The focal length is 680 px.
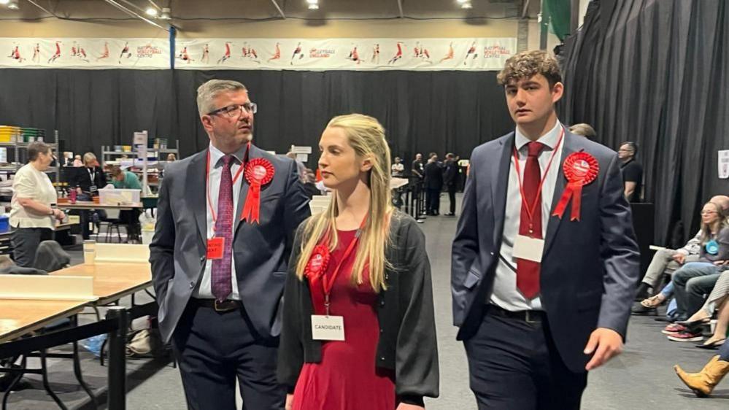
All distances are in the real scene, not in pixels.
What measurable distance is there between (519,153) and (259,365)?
98 cm

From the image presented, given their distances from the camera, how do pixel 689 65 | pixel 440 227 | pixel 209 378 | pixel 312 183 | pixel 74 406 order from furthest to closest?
pixel 440 227 → pixel 312 183 → pixel 689 65 → pixel 74 406 → pixel 209 378

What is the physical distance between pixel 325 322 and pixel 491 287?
0.54 m

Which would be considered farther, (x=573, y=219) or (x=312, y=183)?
(x=312, y=183)

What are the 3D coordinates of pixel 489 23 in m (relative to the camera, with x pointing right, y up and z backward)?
(3.63, 5.28, -19.78)

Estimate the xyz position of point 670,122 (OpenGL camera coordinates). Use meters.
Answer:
(3.20, 0.86, -7.12)

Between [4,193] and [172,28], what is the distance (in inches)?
438

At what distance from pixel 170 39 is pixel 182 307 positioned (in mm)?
20035

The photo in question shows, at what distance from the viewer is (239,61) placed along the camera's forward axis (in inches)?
808

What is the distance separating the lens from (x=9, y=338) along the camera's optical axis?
102 inches

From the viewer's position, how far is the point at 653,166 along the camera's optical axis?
767cm

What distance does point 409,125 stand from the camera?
808 inches

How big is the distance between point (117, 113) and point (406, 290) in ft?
70.4

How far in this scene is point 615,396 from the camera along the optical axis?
3998 millimetres

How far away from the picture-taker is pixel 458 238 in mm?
2080

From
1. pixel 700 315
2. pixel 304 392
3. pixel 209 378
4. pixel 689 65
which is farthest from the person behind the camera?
pixel 689 65

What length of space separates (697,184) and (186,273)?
576cm

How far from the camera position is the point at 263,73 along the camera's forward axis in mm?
20469

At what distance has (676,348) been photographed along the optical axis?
202 inches

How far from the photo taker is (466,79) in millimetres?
19797

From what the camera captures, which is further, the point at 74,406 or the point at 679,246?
the point at 679,246

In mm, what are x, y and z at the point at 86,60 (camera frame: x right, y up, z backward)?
(-8617, 4489, -21062)

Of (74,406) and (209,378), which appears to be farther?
(74,406)
